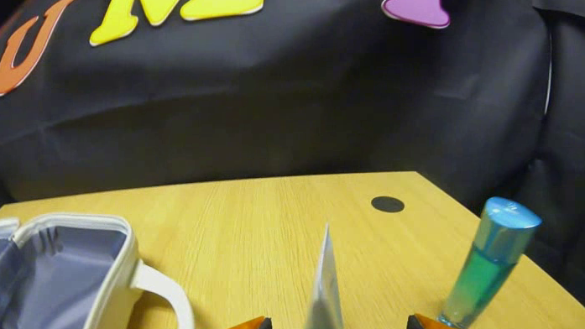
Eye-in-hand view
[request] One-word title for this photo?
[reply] Tabletop
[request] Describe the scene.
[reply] A light wooden table holds a white container with a handle and a dark grey interior on the left, and a bottle of teal liquid with a shiny blue cap on the right. Behind it hangs a black covering with colorful cut-out shapes along the top. A pale pointed object and bits of orange show at the bottom edge.
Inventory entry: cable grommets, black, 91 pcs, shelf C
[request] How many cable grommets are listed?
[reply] 91 pcs
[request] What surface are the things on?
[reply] A light wooden table
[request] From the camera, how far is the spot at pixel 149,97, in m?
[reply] 0.414 m
